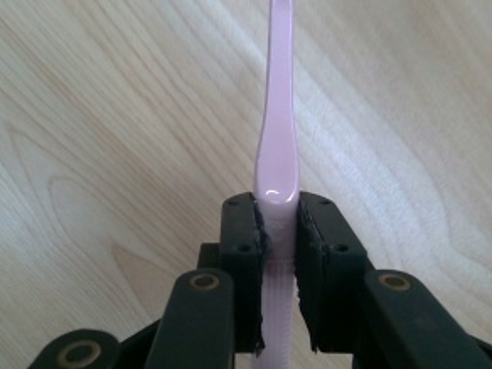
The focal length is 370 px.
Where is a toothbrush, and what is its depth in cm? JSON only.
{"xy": [277, 160], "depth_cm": 9.3}
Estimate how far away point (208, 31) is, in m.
0.165
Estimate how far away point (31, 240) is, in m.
0.173
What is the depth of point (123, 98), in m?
0.167
